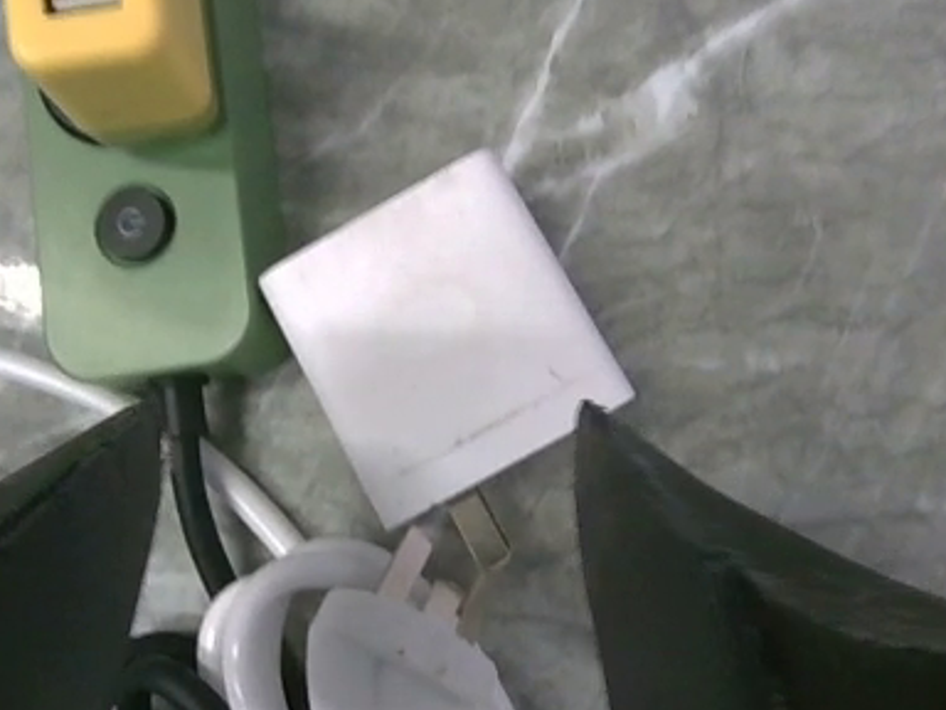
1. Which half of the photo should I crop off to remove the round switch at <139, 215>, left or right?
Left
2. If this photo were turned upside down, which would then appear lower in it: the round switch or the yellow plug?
The yellow plug
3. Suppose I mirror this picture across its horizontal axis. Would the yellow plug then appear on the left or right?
Left
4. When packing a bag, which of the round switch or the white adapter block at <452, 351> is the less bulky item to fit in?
The round switch
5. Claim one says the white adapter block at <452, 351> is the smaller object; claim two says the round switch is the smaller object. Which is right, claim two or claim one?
Claim two
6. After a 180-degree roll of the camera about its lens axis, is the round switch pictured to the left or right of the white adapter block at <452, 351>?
Right
